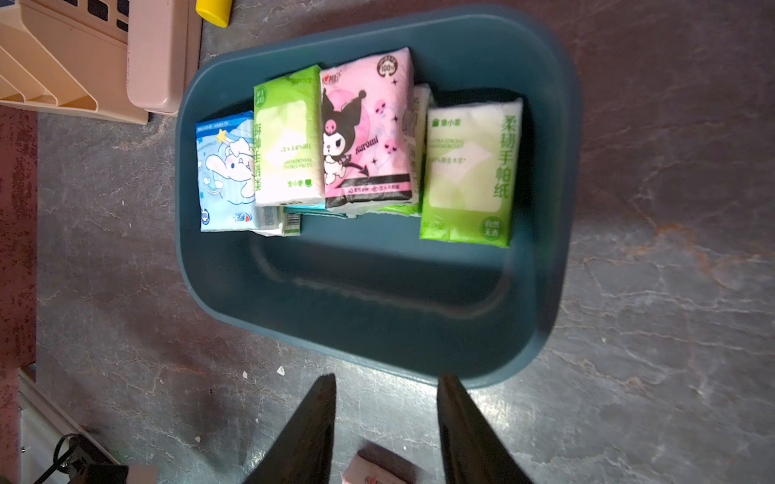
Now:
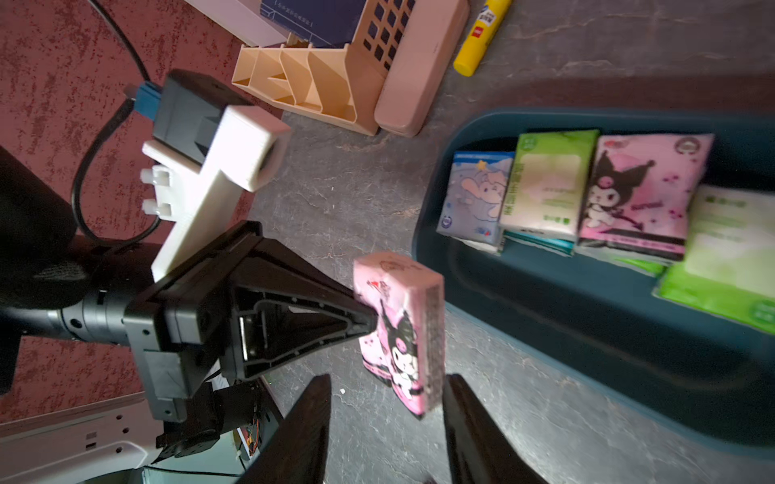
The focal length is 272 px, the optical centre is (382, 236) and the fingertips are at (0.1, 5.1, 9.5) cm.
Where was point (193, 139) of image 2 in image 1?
out of view
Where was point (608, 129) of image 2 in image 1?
[331, 62]
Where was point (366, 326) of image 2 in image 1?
out of view
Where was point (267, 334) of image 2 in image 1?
out of view
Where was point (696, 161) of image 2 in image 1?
[397, 82]
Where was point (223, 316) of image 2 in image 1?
out of view
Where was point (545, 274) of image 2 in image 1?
[344, 243]
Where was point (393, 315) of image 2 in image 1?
out of view
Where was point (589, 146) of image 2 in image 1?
[311, 86]
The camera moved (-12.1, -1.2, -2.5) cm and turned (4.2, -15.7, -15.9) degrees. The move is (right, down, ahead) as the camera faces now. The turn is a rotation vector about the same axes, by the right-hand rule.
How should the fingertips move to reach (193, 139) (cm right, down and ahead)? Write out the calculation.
Same point in image 1: out of view, so can't triangulate
Depth ≈ 11.6 cm
Right of the camera ≈ -8.1 cm
Down from the camera ≈ -3.9 cm
From the fingertips = (right, down, depth) - fingertips = (-8.1, -3.9, 11.6) - (0.1, 5.1, 9.5) = (-8.2, -9.0, 2.1) cm
Is that point where the fingertips would close? no
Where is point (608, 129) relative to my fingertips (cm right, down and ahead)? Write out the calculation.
Same point in image 1: (331, 62)
Lens distortion: small
With the camera's turn undone = (331, 62) rotated by (-4.2, 15.7, 15.9) degrees = (451, 90)
Shift in x = 451 - 608 = -157 px
Pixels from centre = 451 - 382 = 69 px
Depth = (focal length × move right - pixels from centre × move ahead) / shift = (272 × (-12.1) - 69 × (-2.5)) / (-157) = (-3291.2 - (-172.5)) / (-157) = -3118.7 / (-157) = 19.9 cm
Right of the camera ≈ 16.6 cm
Down from the camera ≈ -7.3 cm
From the fingertips = (right, down, depth) - fingertips = (16.6, -7.3, 19.9) - (0.1, 5.1, 9.5) = (16.5, -12.4, 10.4) cm
Is that point where the fingertips would close? no
